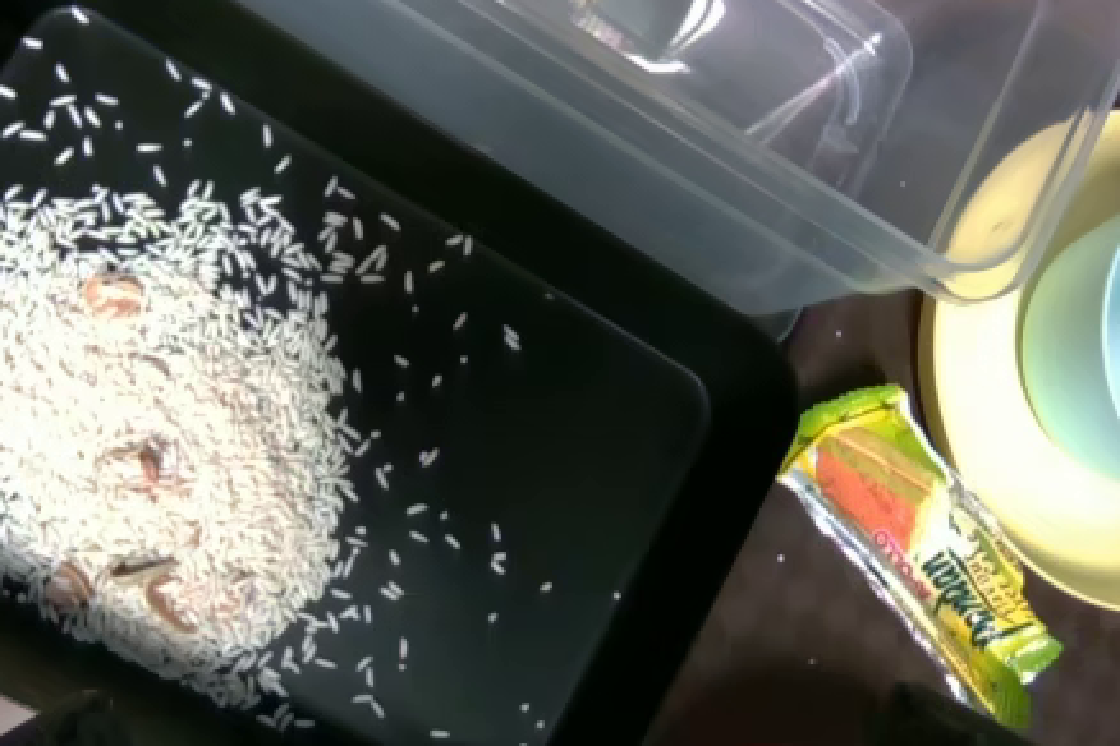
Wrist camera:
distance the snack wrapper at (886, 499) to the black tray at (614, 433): 102 millimetres
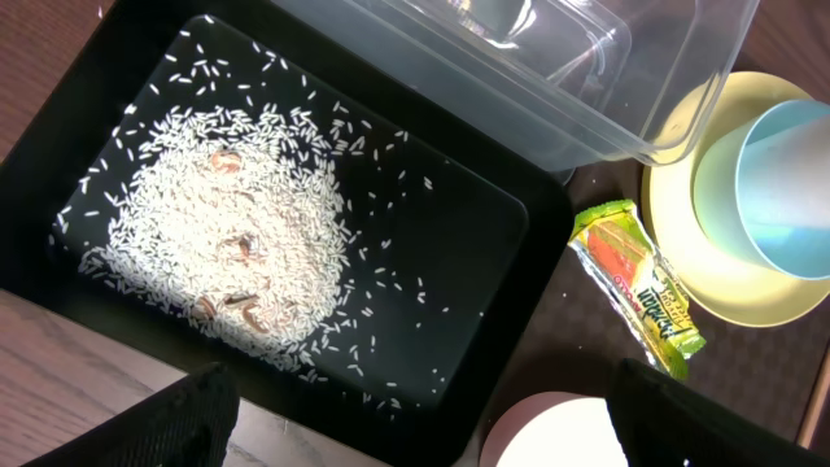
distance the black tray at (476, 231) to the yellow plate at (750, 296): 222 millimetres
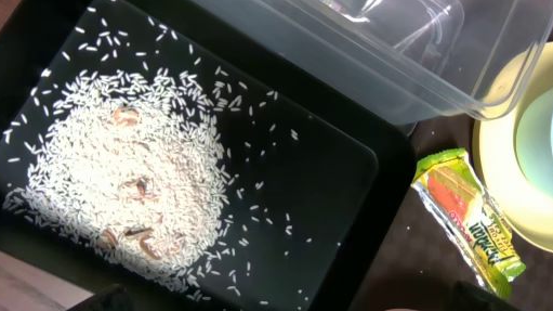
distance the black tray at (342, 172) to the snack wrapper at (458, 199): 104 millimetres
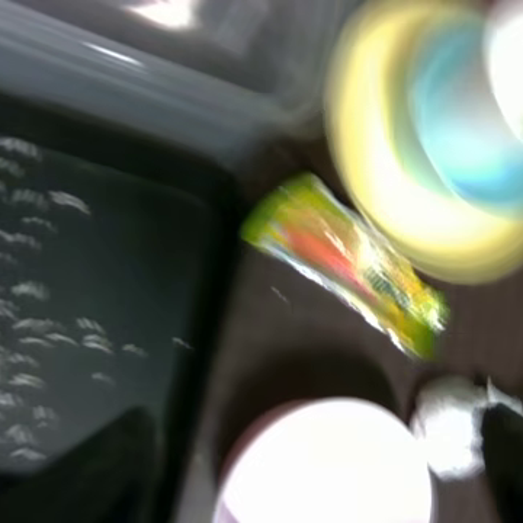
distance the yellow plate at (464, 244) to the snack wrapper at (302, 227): 121 millimetres
